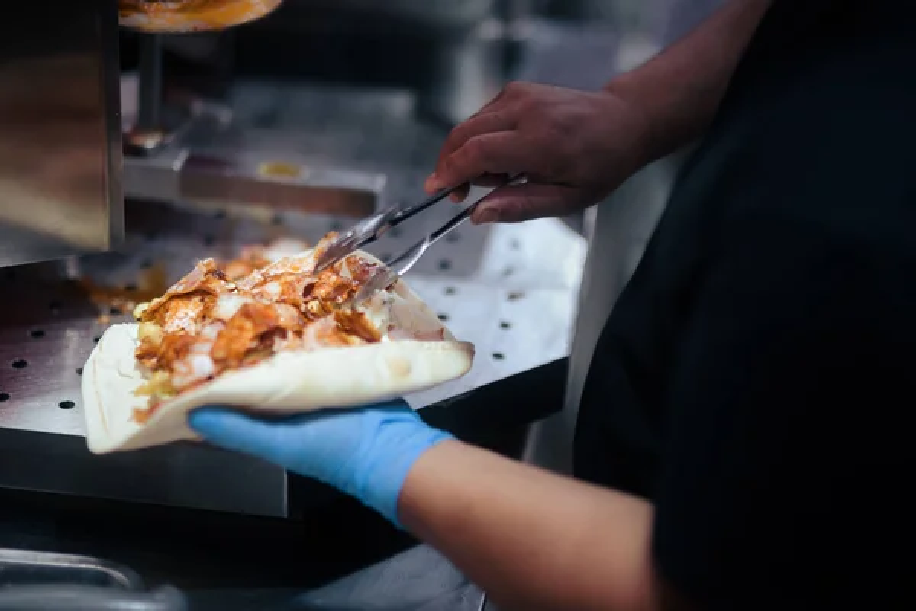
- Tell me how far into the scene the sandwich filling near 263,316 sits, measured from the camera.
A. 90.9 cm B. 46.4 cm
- A
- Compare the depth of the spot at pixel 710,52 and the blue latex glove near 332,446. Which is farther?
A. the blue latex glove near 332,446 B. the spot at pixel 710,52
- B
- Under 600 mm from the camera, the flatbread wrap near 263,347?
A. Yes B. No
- B
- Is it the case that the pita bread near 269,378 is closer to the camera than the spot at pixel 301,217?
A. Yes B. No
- A
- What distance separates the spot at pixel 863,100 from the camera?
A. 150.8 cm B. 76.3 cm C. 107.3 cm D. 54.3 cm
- B
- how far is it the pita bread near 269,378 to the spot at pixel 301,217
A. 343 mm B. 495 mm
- B
